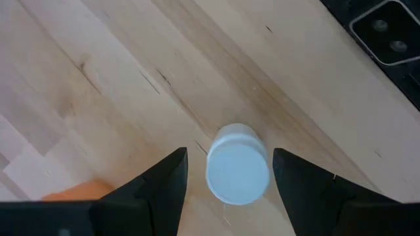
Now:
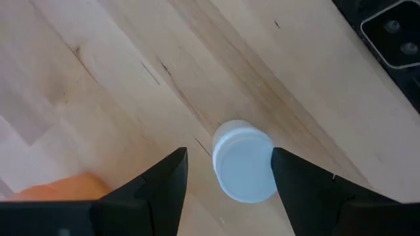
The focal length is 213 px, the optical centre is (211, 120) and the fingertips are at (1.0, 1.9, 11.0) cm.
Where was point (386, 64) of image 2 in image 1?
[380, 62]
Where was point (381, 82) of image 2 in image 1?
[377, 79]
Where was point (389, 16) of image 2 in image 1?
[375, 15]
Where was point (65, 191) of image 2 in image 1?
[75, 196]
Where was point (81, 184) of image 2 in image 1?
[91, 190]
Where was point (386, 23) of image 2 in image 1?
[374, 23]
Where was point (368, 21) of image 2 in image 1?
[358, 20]
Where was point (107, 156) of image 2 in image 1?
[114, 163]
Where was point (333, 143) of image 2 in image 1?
[330, 141]
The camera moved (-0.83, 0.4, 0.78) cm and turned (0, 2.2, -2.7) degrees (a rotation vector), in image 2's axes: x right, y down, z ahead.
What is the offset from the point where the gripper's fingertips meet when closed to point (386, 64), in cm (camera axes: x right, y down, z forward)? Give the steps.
Match in image 1: (380, 62)
Lens distortion: small
Without the rotation = (380, 62) rotated by (0, -2.2, 2.7) degrees = (369, 71)
Shift in x = 369 − 386 = -17 px
Pixels from centre = 369 − 211 = 158 px
Depth = (focal length × move right − pixels from centre × move ahead) ÷ shift = (213 × (-0.83) − 158 × 0.78) ÷ (-17) = (-176.79 − 123.24) ÷ (-17) = -300.03 ÷ (-17) = 17.6 cm
Right of the camera ≈ 14.7 cm
Down from the camera ≈ -4.7 cm
Offset = (right, down, depth) − fingertips = (14.7, -4.7, 17.6) − (1.0, 1.9, 11.0) = (13.7, -6.6, 6.6) cm
Between the fingers? no
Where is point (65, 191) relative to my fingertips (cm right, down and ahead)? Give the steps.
Match in image 1: (75, 196)
Lens distortion: small
Without the rotation = (75, 196) rotated by (0, -2.2, 2.7) degrees = (60, 191)
Shift in x = 60 − 65 = -5 px, too small to triangulate
Depth ≈ 15.5 cm
Right of the camera ≈ -10.8 cm
Down from the camera ≈ 5.2 cm
Offset = (right, down, depth) − fingertips = (-10.8, 5.2, 15.5) − (1.0, 1.9, 11.0) = (-11.8, 3.3, 4.5) cm
Between the fingers? no
